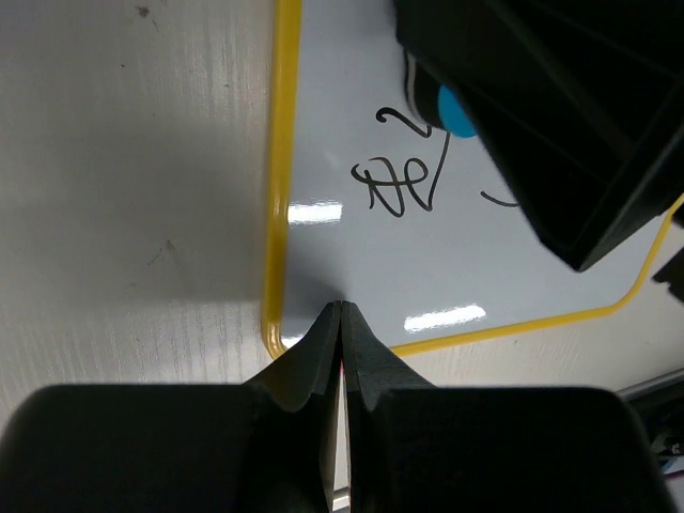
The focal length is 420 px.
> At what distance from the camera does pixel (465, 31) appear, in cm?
About 8.5 cm.
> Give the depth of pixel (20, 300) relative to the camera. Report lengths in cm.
About 11.3 cm.
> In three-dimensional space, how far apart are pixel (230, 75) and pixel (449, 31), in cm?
About 5.6 cm.
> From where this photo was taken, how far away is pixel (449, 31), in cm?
About 9.0 cm.
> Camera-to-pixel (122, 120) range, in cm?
About 10.4 cm.
